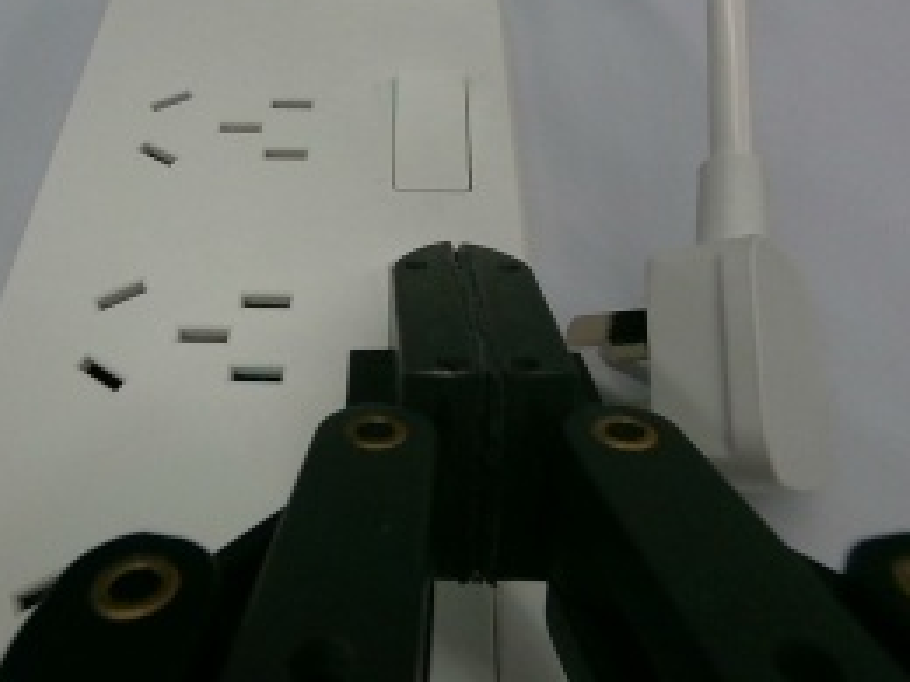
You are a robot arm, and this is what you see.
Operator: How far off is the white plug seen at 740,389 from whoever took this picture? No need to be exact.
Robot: 10 cm
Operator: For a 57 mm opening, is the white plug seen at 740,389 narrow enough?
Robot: yes
